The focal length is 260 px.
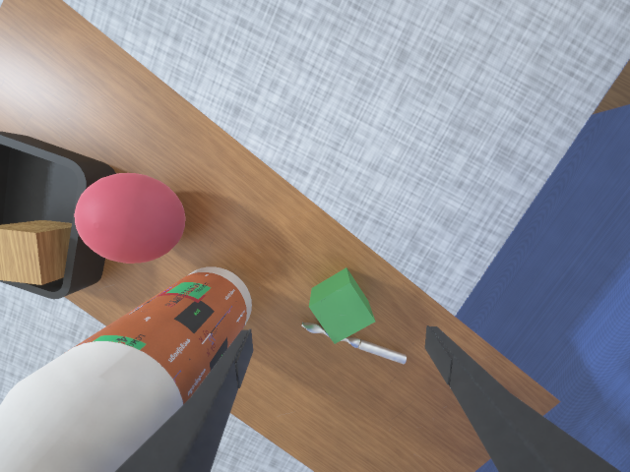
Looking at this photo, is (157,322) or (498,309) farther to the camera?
(498,309)

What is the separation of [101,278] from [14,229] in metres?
0.07

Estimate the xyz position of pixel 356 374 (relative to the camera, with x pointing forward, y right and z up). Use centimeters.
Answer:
(24.6, 4.0, -13.2)

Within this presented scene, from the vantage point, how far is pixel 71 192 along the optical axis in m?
0.22

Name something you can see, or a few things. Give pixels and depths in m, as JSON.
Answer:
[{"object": "ball", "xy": [130, 217], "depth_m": 0.164}, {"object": "bottle", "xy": [122, 379], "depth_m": 0.106}, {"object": "tray", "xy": [50, 202], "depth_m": 0.226}, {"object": "block", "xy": [341, 306], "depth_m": 0.194}]

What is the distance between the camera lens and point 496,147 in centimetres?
20.2

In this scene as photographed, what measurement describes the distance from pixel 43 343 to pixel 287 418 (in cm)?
25.5

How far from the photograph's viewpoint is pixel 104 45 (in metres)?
0.20

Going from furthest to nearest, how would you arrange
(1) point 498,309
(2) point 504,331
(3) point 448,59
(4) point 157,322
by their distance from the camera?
(1) point 498,309 → (2) point 504,331 → (3) point 448,59 → (4) point 157,322

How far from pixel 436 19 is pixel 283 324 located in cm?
27.2

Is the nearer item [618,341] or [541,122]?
[541,122]

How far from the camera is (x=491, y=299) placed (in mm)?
514

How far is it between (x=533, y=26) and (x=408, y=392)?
0.32 meters

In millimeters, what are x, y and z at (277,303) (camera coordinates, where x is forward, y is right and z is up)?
(236, -35, -62)

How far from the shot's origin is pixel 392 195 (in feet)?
0.70

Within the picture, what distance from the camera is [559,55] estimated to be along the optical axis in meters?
0.19

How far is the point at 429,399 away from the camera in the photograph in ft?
0.81

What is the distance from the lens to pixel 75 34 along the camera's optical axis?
7.95 inches
